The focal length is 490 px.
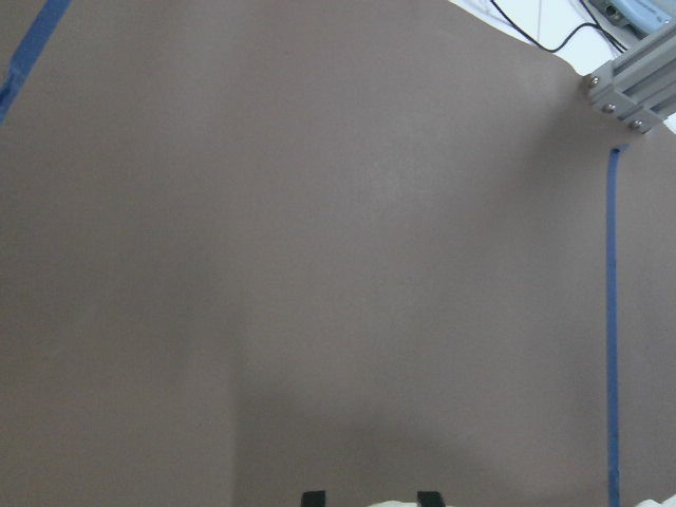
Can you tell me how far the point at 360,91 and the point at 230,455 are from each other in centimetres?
23.1

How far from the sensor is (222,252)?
0.255 m

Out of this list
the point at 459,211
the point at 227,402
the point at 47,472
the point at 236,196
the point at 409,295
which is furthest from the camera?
the point at 459,211

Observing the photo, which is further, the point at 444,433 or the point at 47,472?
the point at 444,433

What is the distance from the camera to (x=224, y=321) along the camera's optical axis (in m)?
0.245

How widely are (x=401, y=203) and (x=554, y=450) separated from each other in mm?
179

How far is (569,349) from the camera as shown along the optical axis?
33.1cm

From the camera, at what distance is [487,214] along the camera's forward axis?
336 mm

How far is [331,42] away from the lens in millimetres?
324

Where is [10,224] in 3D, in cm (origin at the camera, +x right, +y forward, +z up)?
(-14.7, 21.9, 1.4)

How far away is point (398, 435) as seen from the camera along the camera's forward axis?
0.864 feet

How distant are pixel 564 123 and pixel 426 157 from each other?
14.8 centimetres

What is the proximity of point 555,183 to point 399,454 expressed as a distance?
0.775 feet

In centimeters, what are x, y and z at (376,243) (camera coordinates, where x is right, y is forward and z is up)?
(2.3, 29.4, 0.8)

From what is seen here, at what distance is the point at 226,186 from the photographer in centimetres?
26.6

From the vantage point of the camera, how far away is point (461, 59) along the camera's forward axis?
0.370 m

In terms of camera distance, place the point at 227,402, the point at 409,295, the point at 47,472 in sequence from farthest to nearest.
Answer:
1. the point at 409,295
2. the point at 227,402
3. the point at 47,472

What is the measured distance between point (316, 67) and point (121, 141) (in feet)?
0.429

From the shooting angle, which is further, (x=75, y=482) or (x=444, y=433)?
(x=444, y=433)

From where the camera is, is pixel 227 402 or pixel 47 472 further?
pixel 227 402

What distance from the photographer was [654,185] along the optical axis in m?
0.423

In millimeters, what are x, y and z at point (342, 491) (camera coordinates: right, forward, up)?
(2, 243, -117)

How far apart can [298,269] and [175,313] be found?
2.67 inches
